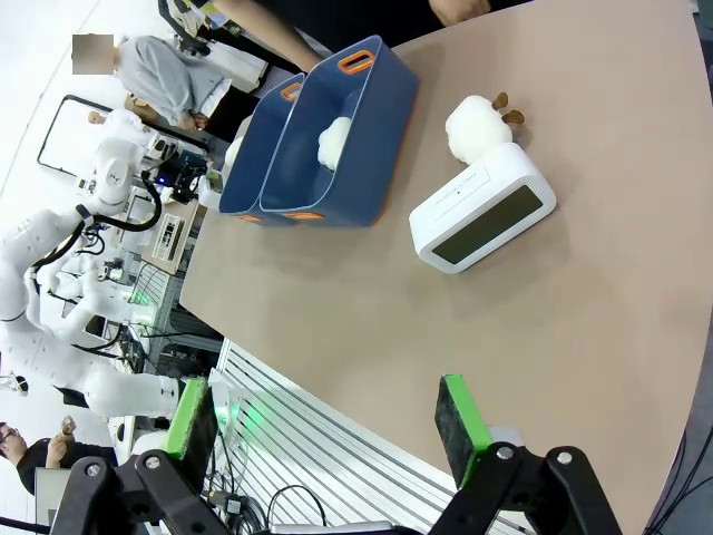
Prompt: Looking at this photo, would you say the point at column 599, row 37 is nearer to the camera than the point at column 586, row 362?
(a) No
(b) Yes
Response: a

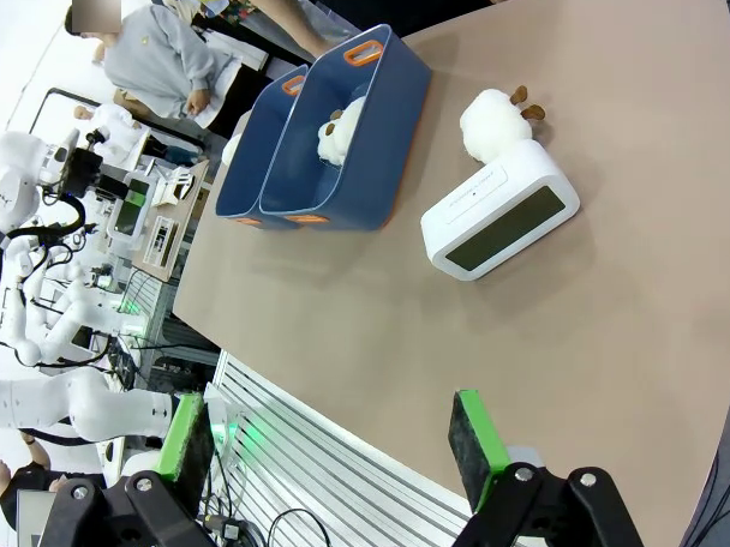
Prompt: Looking at this photo, would you say the point at column 474, row 365 is nearer to the camera than the point at column 629, row 336?
(a) Yes
(b) No
Response: b

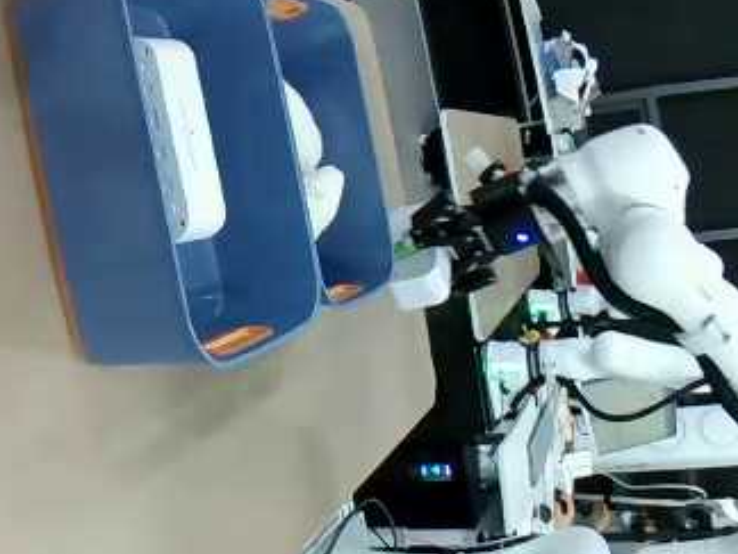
Prompt: Looking at this photo, would you say the point at column 447, row 361 is nearer to the camera than the point at column 702, row 183?
(a) No
(b) Yes
Response: b

